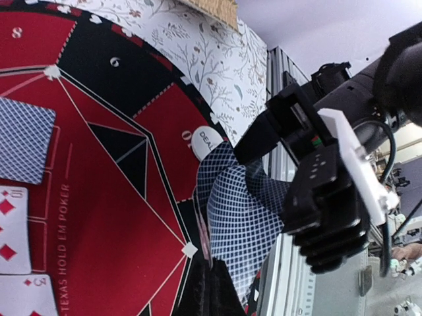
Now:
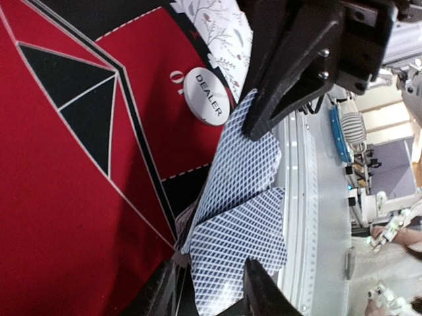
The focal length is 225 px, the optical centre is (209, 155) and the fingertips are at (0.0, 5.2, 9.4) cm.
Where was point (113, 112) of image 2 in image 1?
[146, 163]
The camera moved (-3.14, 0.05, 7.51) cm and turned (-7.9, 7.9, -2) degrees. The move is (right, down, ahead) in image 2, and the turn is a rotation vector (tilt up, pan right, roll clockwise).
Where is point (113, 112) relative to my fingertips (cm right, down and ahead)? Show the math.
In image 1: (146, 163)
Lens distortion: too large to triangulate
Estimated depth ≈ 10.6 cm
Right of the camera ≈ -4.9 cm
Down from the camera ≈ -2.2 cm
From the fingertips = (right, down, depth) - fingertips = (-4.9, -2.2, 10.6) - (0.0, 5.2, 9.4) = (-4.9, -7.4, 1.2) cm
Would the fingertips close on that exact spot? no
